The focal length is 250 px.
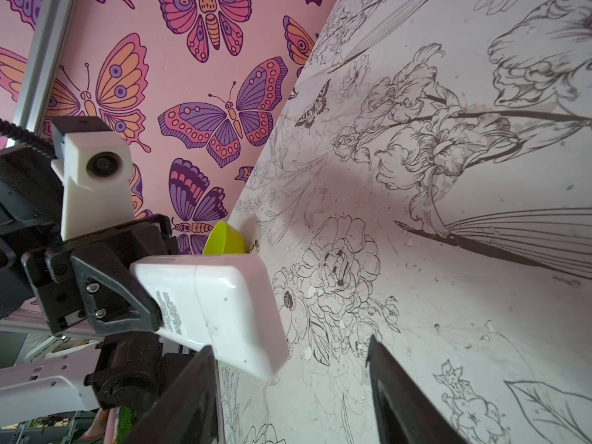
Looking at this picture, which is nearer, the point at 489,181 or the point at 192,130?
the point at 489,181

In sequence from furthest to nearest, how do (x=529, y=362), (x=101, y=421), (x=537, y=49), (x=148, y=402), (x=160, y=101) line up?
(x=101, y=421) → (x=160, y=101) → (x=148, y=402) → (x=537, y=49) → (x=529, y=362)

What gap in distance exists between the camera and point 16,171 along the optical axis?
0.197 m

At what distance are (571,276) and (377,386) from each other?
0.392 ft

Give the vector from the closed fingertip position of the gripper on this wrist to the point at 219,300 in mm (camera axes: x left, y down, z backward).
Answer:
(32, -15, -18)

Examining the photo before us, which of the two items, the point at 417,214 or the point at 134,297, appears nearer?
the point at 134,297

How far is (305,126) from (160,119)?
315 mm

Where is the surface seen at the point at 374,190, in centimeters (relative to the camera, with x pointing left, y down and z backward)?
(-7.8, -3.0, -25.0)

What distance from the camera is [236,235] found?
0.430m

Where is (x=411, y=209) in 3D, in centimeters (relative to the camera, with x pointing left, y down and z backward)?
(-9.6, -1.0, -21.1)

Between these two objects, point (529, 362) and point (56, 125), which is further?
point (56, 125)

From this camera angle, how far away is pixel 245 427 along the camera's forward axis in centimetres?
29.9

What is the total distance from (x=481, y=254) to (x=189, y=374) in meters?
0.175

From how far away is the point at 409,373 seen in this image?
0.175 meters

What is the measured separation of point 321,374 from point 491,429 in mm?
130

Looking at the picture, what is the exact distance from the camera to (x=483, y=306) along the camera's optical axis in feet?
0.504

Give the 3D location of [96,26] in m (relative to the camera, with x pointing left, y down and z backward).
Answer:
(0.345, -0.318, -0.418)

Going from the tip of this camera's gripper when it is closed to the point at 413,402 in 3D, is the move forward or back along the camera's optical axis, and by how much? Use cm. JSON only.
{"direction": "back", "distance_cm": 2.8}

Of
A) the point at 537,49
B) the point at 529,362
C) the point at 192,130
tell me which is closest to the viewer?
the point at 529,362

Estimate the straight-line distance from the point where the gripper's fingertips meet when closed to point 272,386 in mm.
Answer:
224

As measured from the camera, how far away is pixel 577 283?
4.99 inches

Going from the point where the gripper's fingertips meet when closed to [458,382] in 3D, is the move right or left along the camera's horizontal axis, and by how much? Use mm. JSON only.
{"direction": "right", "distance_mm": 99}

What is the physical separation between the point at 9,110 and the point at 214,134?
348mm

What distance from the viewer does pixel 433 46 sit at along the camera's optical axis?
24.6 centimetres

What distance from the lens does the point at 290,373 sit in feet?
0.875

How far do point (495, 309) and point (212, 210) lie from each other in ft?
1.947

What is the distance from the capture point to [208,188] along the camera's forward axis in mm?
608
